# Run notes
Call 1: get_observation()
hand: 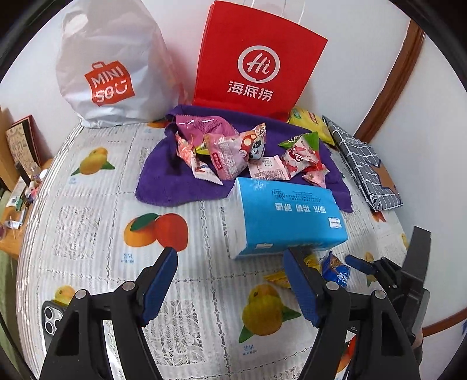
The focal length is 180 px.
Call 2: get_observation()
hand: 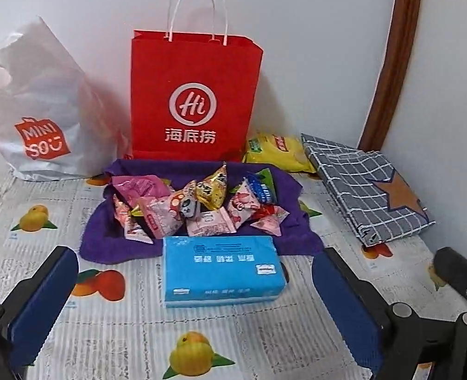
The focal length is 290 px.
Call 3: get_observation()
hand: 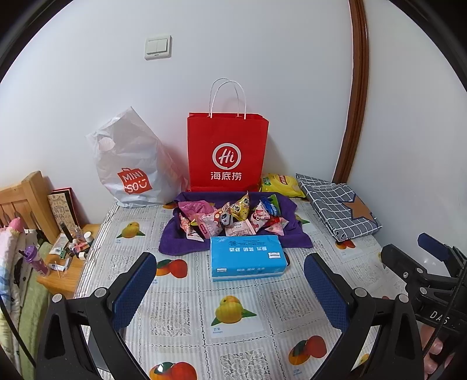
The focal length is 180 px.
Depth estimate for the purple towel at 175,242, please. 392 mm
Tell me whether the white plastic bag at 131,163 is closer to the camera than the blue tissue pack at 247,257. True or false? false
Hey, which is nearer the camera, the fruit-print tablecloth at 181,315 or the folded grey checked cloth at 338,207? the fruit-print tablecloth
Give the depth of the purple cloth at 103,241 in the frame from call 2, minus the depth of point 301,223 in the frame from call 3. -156 mm
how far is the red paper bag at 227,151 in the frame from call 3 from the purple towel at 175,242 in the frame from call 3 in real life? 290 mm
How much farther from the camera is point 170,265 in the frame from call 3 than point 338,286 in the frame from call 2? 283 mm
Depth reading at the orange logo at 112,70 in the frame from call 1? 187 mm
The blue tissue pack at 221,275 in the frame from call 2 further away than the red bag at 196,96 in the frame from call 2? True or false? false
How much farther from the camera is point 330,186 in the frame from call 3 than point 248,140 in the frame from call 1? 469 mm
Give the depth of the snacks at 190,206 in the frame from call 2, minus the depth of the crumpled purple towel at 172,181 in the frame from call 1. 210 mm
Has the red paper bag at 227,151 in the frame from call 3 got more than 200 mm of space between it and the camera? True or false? true
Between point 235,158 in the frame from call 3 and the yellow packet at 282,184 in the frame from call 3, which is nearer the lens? point 235,158 in the frame from call 3
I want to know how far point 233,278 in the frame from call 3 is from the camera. 354 mm
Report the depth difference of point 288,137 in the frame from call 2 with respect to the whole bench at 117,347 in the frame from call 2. 463 mm
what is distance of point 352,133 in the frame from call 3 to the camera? 620 mm
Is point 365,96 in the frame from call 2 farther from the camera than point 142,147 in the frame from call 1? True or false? true
